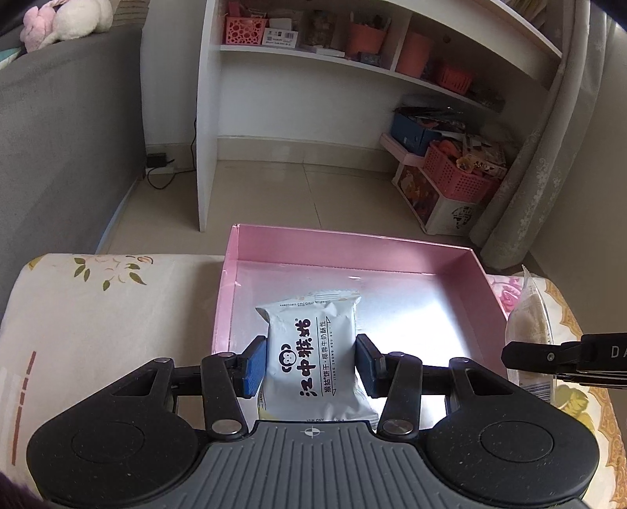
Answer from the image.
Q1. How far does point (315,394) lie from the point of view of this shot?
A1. Around 12.5 cm.

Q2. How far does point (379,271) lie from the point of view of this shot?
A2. Around 30.0 cm.

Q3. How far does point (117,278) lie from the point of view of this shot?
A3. Around 23.0 cm.

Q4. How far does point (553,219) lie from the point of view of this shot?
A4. Around 71.3 cm.

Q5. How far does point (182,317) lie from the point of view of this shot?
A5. Around 22.3 cm.

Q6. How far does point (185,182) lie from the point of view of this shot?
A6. Around 86.7 cm.

